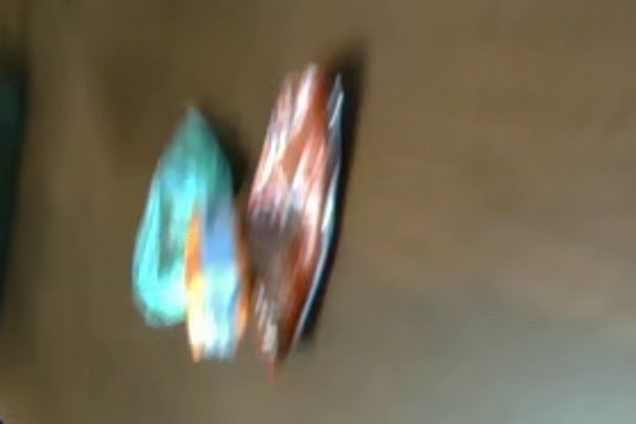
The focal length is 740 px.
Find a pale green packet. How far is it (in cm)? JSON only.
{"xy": [190, 188], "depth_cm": 42.5}
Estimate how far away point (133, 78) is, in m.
0.519
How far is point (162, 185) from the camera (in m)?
0.432
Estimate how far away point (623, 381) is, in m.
0.321
